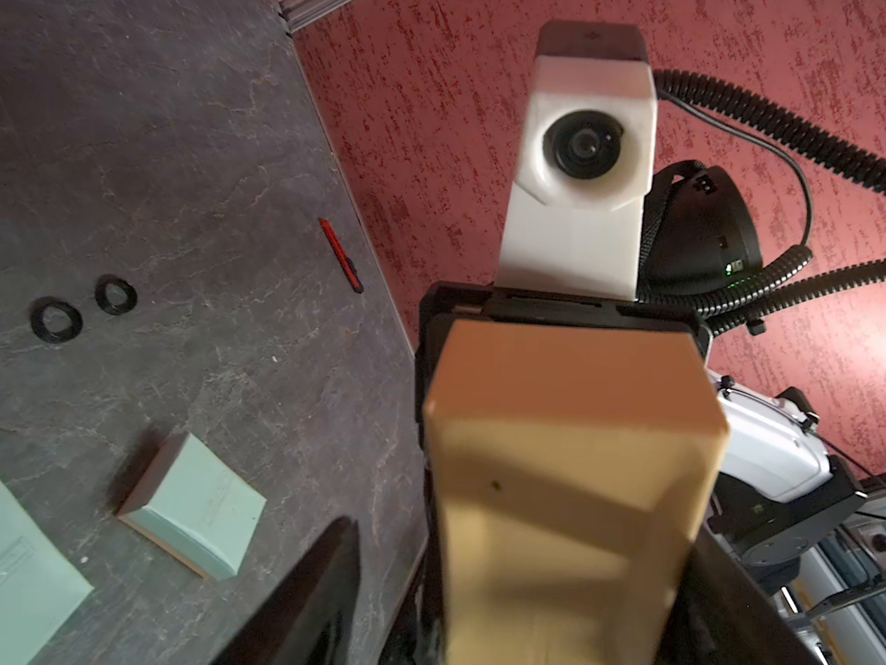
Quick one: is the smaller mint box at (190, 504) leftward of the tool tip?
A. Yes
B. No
A
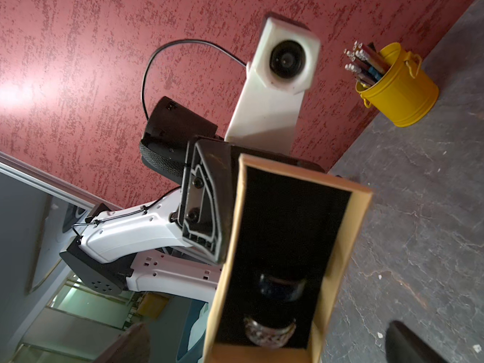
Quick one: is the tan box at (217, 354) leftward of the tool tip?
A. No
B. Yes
B
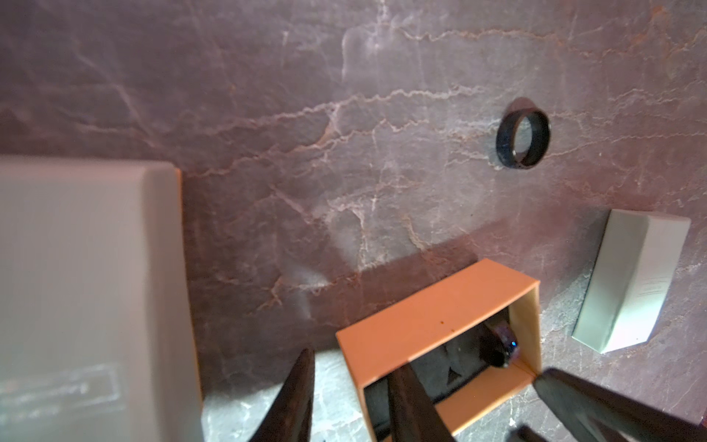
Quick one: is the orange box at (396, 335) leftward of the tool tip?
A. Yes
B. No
B
